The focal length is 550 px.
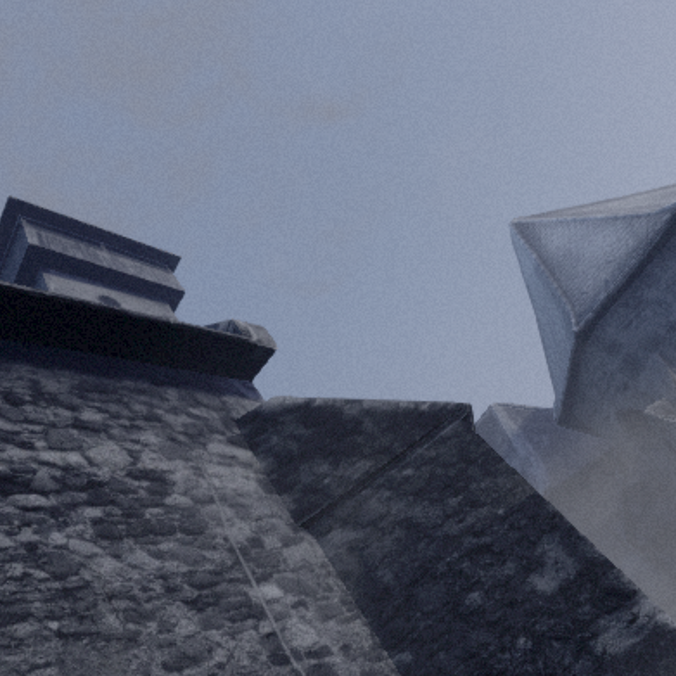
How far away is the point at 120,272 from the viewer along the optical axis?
473 inches

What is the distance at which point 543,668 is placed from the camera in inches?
141

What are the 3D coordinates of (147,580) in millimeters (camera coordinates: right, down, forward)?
(-1153, 1461, 3156)

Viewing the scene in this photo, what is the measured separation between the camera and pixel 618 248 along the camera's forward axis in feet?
39.7

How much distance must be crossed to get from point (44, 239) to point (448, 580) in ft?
35.1

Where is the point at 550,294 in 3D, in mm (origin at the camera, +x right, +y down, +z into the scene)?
(4674, -944, 13469)

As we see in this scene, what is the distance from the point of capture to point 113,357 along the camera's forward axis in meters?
5.04

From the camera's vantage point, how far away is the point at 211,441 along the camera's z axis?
189 inches

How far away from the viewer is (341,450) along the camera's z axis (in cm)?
480

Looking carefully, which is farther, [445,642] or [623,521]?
[623,521]

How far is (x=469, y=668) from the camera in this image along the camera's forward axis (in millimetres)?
3665

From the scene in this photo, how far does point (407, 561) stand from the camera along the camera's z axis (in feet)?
13.7

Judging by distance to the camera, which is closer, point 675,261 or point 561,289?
point 675,261

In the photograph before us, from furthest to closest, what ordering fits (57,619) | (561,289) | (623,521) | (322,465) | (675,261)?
1. (561,289)
2. (623,521)
3. (675,261)
4. (322,465)
5. (57,619)

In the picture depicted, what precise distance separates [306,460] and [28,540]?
2.42m

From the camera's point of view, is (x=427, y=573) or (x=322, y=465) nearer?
(x=427, y=573)

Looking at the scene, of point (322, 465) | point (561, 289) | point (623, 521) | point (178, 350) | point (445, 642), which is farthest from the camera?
point (561, 289)

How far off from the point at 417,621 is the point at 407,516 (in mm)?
742

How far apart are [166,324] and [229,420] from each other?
1.11 metres

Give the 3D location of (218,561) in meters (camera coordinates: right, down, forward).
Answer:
(-0.82, 1.52, 3.63)

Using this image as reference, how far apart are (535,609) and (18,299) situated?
4.38 meters

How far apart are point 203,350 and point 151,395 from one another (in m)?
0.85

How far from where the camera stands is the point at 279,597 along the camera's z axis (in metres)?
3.68
